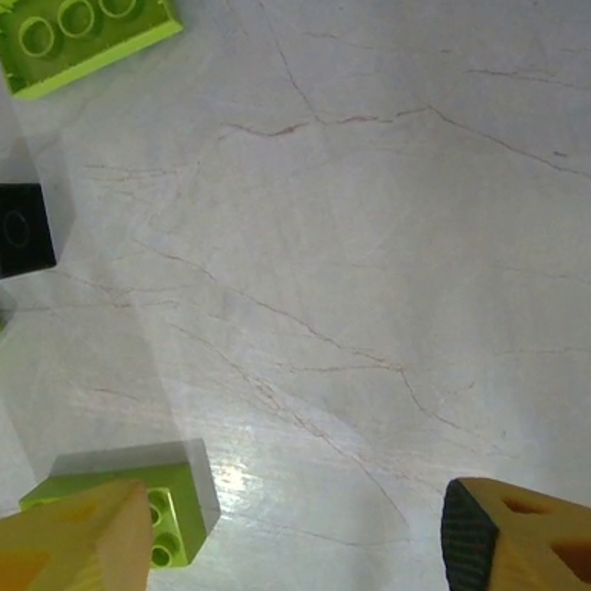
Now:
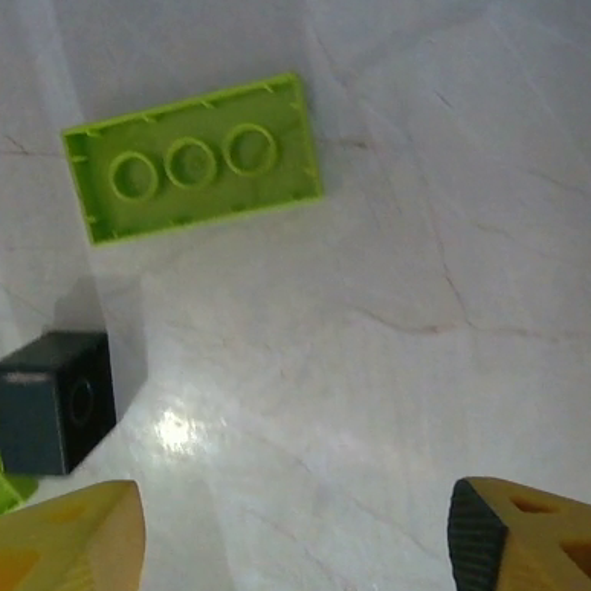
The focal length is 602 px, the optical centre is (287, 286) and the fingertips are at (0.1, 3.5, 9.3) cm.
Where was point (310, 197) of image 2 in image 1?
[166, 23]
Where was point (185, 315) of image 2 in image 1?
[97, 156]
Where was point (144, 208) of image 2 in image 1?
[47, 60]
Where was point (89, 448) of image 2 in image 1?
[26, 269]
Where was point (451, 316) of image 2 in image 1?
[302, 116]
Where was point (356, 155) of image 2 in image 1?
out of view
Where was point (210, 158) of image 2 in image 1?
[90, 9]
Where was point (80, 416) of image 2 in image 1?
[16, 241]
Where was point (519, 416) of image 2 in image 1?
[374, 195]
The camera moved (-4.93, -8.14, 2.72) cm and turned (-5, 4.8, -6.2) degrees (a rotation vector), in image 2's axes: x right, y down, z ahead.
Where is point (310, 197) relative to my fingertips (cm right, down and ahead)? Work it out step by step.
Same point in image 1: (166, 23)
Lens distortion: small
Corrected for the turn = (166, 23) rotated by (5, -4.8, 6.2) degrees = (140, -63)
Parallax in y = -63 − 197 = -260 px
Pixels from centre = -63 − 286 = -349 px
Depth = (focal length × move down − pixels from centre × move ahead) ÷ parallax = (602 × (-8.14) − (-349) × 2.72) ÷ (-260) = (-4900.28 − (-949.28)) ÷ (-260) = -3951 ÷ (-260) = 15.2 cm
Right of the camera = (x − centre x) × depth ÷ focal length = (310 − 287) × 15.2 ÷ 602 = 0.6 cm
Down from the camera = (y − centre y) × depth ÷ focal length = (197 − 286) × 15.2 ÷ 602 = -2.2 cm
Offset = (right, down, depth) − fingertips = (0.6, -2.2, 15.2) − (0.1, 3.5, 9.3) = (0.5, -5.7, 5.9) cm
Between the fingers? no
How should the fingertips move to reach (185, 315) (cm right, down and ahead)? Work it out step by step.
Same point in image 1: (97, 156)
Lens distortion: small
Corrected for the turn = (97, 156) rotated by (5, -4.8, 6.2) degrees = (54, 71)
Parallax in y = 71 − 315 = -244 px
Pixels from centre = 71 − 286 = -215 px
Depth = (focal length × move down − pixels from centre × move ahead) ÷ parallax = (602 × (-8.14) − (-215) × 2.72) ÷ (-244) = (-4900.28 − (-584.8)) ÷ (-244) = -4315.48 ÷ (-244) = 17.7 cm
Right of the camera = (x − centre x) × depth ÷ focal length = (185 − 287) × 17.7 ÷ 602 = -3.0 cm
Down from the camera = (y − centre y) × depth ÷ focal length = (315 − 286) × 17.7 ÷ 602 = 0.9 cm
Offset = (right, down, depth) − fingertips = (-3.0, 0.9, 17.7) − (0.1, 3.5, 9.3) = (-3.1, -2.6, 8.4) cm
Between the fingers? no
